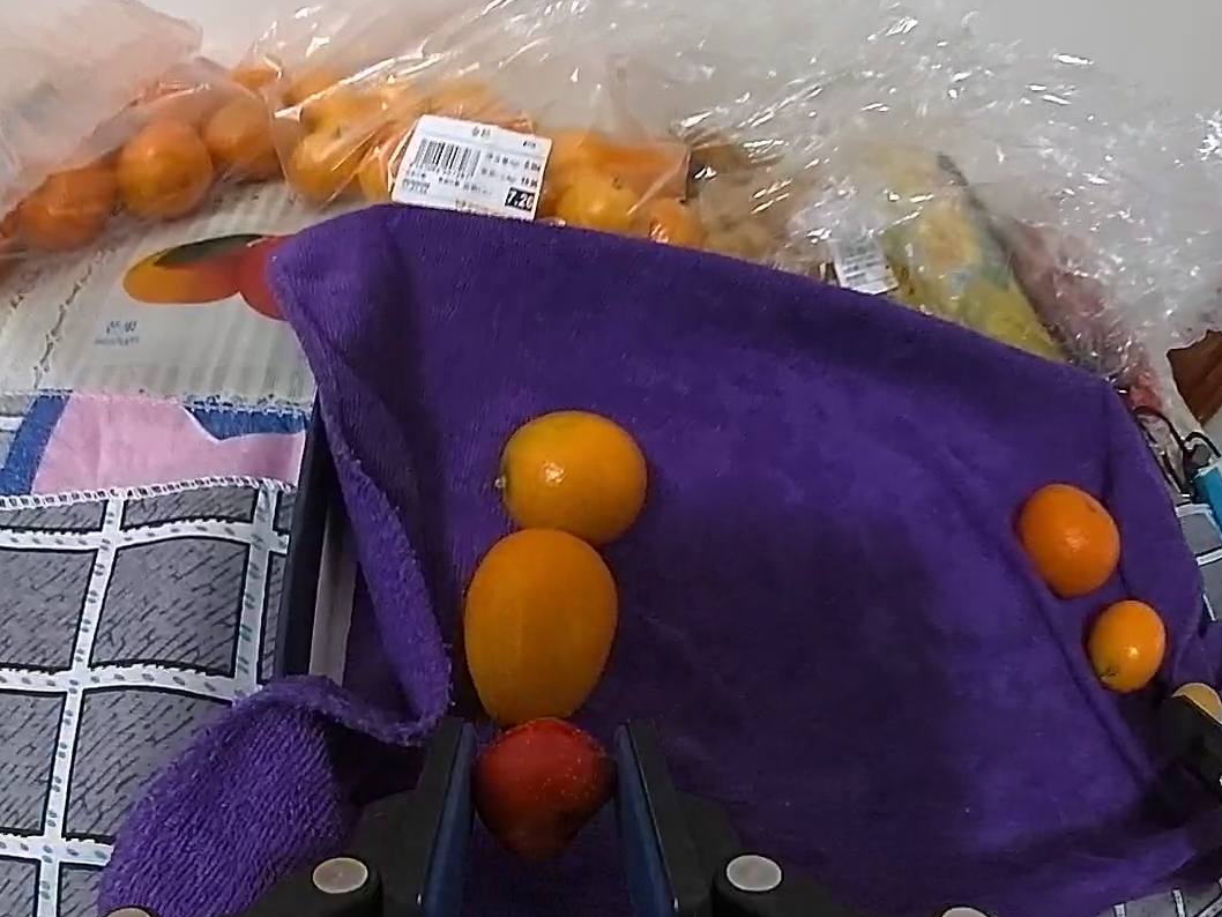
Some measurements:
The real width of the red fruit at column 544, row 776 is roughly 2.3 cm.
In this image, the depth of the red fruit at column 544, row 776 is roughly 10.9 cm.
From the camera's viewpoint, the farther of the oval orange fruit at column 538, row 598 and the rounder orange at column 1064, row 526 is the rounder orange.
